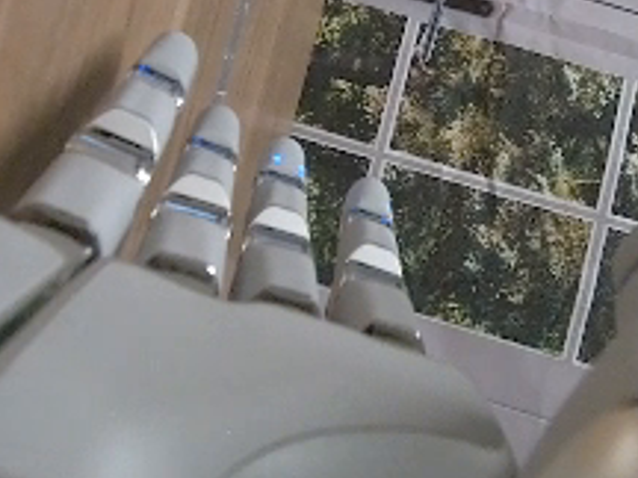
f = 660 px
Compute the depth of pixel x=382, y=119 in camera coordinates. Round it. About 56 cm
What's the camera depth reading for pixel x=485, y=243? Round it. About 56 cm
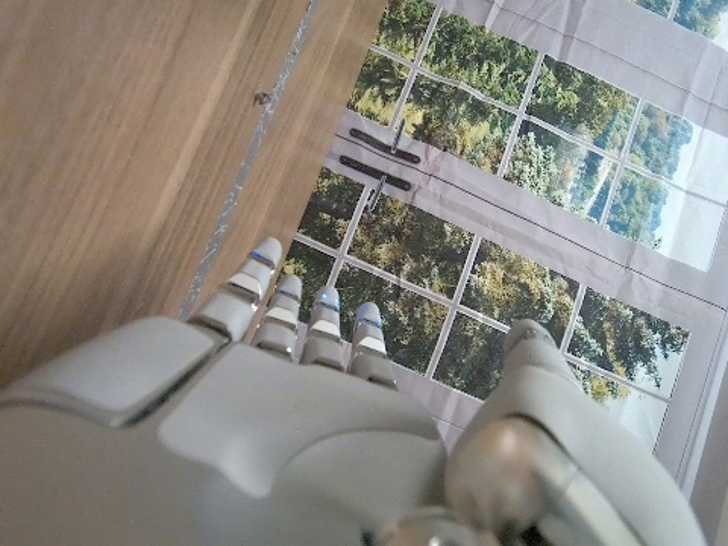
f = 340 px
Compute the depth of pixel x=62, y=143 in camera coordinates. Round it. About 13 cm
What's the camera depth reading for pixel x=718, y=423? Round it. About 54 cm
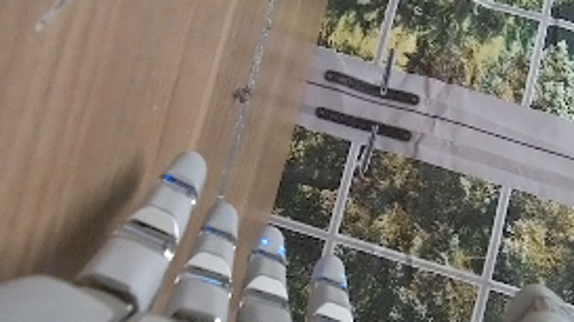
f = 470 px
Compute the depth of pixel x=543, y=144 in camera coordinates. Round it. About 57 cm
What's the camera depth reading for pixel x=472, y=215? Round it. About 56 cm
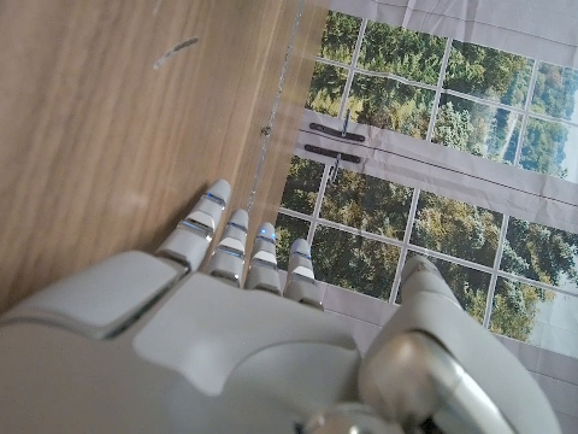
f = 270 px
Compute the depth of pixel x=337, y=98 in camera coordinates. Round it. About 60 cm
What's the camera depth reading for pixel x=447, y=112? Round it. About 57 cm
